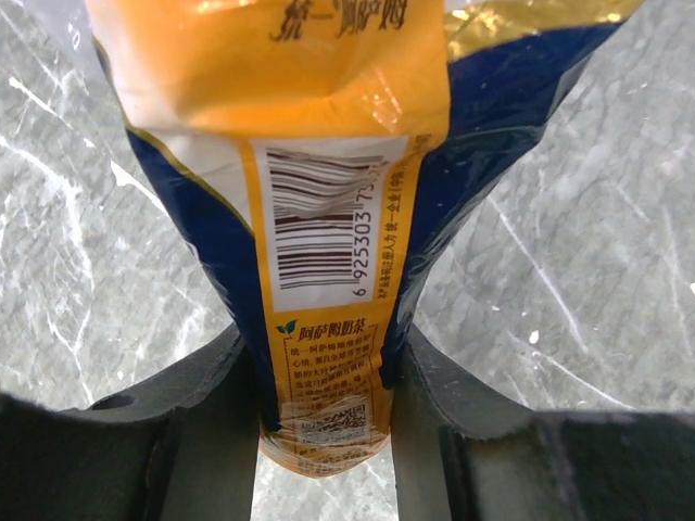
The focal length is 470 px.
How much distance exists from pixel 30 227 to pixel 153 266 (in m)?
0.096

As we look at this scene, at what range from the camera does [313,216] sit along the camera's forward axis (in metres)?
0.066

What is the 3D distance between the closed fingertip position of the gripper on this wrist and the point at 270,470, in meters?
0.178

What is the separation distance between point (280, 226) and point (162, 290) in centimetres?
27.1

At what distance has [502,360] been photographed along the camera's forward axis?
287 mm

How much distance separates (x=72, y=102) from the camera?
0.345m

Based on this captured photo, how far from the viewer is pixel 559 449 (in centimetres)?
3.6

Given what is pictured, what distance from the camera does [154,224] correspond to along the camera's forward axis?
321 mm

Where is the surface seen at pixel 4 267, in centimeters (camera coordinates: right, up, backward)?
(-23.7, -0.5, -32.2)

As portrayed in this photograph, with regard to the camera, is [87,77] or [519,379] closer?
[519,379]

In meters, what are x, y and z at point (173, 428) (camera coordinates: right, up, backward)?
(-0.024, -0.023, -0.063)

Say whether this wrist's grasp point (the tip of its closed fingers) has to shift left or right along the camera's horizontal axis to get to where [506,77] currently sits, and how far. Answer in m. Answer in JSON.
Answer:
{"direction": "right", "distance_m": 0.024}

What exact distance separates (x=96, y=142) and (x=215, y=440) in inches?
12.62

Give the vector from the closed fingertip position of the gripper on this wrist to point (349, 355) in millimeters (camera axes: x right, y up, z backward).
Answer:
(5, 0, 56)

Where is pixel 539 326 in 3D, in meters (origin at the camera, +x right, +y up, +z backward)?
(0.119, -0.041, -0.289)

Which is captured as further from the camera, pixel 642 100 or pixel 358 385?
pixel 642 100

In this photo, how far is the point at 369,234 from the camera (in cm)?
7.0

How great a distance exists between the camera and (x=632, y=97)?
0.314m

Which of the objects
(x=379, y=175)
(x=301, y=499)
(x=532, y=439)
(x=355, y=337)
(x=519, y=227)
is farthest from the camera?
(x=519, y=227)

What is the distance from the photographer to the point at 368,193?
6.4cm

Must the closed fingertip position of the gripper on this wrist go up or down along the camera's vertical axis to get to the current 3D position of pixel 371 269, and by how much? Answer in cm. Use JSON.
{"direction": "up", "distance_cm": 1.7}

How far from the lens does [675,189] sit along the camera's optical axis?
30.0cm

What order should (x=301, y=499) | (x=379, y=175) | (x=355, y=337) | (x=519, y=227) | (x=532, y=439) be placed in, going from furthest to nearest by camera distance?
(x=519, y=227) → (x=301, y=499) → (x=355, y=337) → (x=379, y=175) → (x=532, y=439)

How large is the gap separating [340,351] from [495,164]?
4.6cm

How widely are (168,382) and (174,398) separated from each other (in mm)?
10

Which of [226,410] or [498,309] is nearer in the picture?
[226,410]
